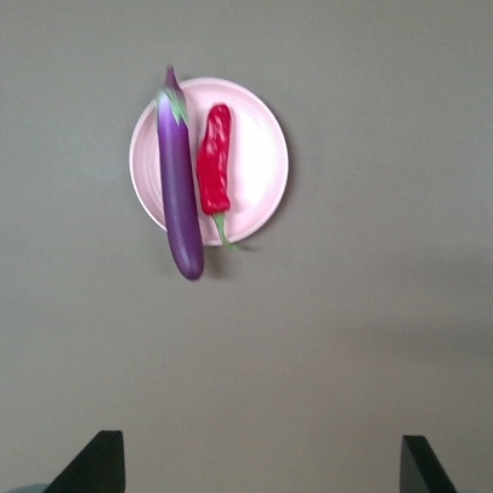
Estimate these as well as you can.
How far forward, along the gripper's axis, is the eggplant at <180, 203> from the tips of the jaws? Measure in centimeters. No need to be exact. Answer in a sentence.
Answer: Looking down the gripper's axis, the fingertips are behind the eggplant at <180, 203> by 39 centimeters.
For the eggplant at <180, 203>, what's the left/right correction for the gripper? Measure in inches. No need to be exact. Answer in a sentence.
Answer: Lining my fingers up with the eggplant at <180, 203> takes a sideways move of 5 inches to the left.
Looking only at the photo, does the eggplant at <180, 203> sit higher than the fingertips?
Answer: Yes.
